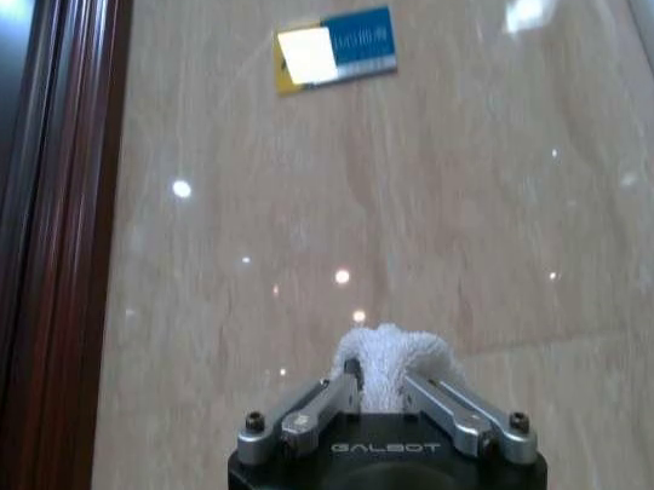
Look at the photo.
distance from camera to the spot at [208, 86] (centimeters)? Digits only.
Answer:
39.7
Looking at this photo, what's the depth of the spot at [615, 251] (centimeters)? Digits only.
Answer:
27.9
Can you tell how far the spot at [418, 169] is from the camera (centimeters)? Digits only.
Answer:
32.8
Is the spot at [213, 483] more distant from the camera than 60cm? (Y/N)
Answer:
N.
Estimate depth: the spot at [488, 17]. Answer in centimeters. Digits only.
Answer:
35.4
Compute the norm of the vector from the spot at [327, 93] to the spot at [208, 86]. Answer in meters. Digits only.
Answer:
0.121
